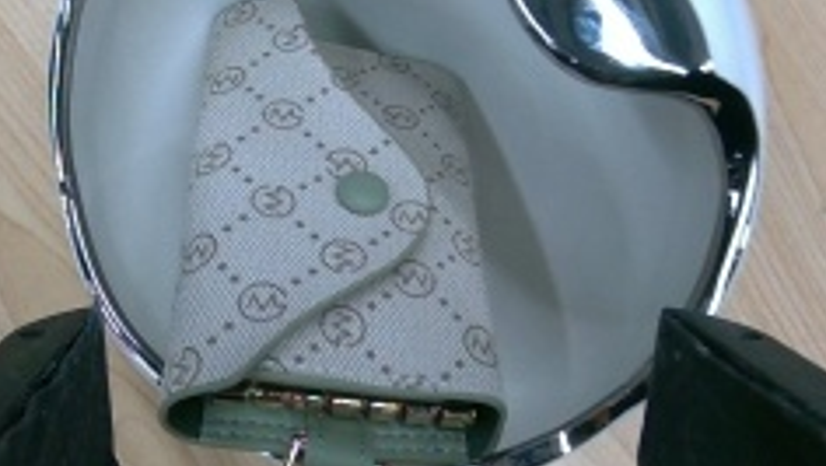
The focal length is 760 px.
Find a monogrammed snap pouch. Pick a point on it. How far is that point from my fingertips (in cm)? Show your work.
Where the fingertips would meet: pixel (374, 348), depth ≈ 11.2 cm
Monogrammed snap pouch: pixel (334, 338), depth ≈ 13.7 cm
Forward = object depth − fingertip depth = 13.7 − 11.2 = 2.5 cm
Right of the fingertips ≈ -0.5 cm
Down from the fingertips ≈ 0.0 cm
Distance = √(forward² + right² + down²) = √(2.5² + (-0.5)² + 0.0²) = 2.5 cm
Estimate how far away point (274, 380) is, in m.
0.133
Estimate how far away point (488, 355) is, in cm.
14.3
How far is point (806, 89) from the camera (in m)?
0.237
